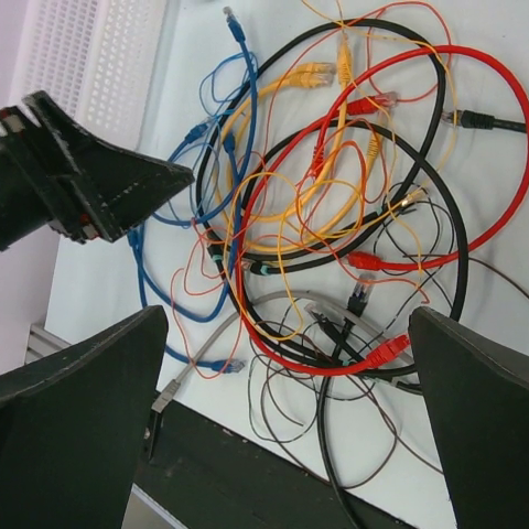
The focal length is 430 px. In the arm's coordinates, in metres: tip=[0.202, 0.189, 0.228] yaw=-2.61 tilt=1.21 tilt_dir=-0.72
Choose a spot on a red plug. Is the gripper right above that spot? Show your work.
Red plug: pixel (359, 259)
Where the gripper would land: (476, 334)
Offset right in the picture: about -0.083 m
Offset up in the picture: about 0.065 m
Picture right, in the arm's axes = (cos(yaw), sin(yaw)) = (cos(-2.61), sin(-2.61)) = (-0.862, -0.507)
Picture up, in the arm's axes = (-sin(yaw), cos(yaw)) = (0.507, -0.862)
Move = offset right * picture right + offset up * picture up = -0.083 * (-0.862, -0.507) + 0.065 * (0.507, -0.862) = (0.105, -0.014) m
Goal = tip + move = (0.202, 0.189) + (0.105, -0.014) = (0.307, 0.175) m
Distance to move = sqrt(0.105^2 + (-0.014)^2) = 0.106 m
Lined up (within 0.02 m)? 0.106 >= 0.02, so no
